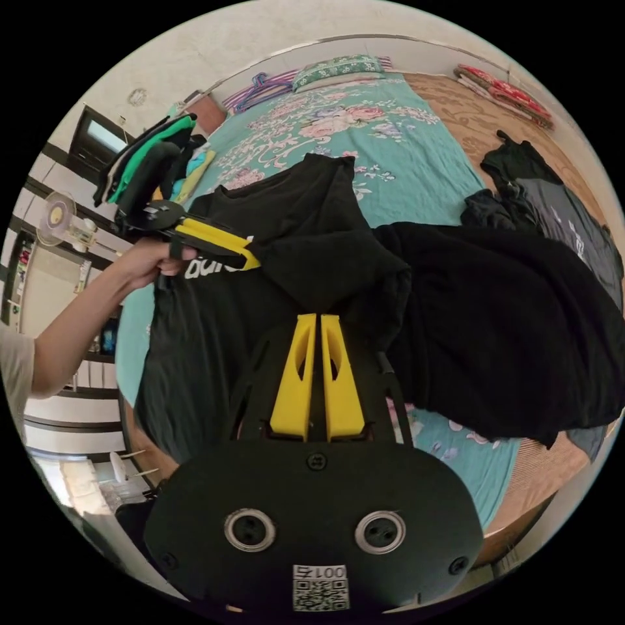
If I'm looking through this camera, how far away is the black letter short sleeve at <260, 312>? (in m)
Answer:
~0.266 metres
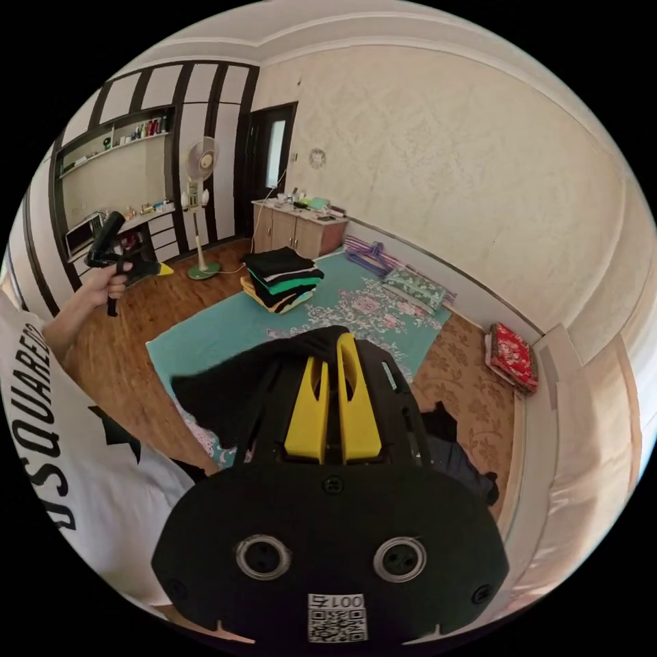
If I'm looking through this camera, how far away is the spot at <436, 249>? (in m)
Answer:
~1.603 metres
